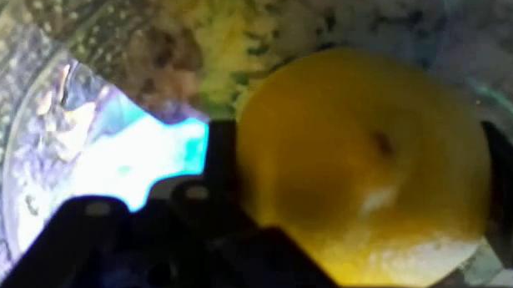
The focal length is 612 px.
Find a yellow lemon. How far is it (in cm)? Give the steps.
Pixel: (353, 97)
Edge pixels: (238, 165), (490, 171)
Apparent size = √((490 − 238)² + (171 − 165)²) = 252 px
Real size ≈ 5.8 cm
Depth = focal length × real size ÷ apparent size = 612 × 5.8 ÷ 252 = 14.1 cm
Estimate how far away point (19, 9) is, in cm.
12.0
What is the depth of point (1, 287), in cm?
9.4
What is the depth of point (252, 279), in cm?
9.1
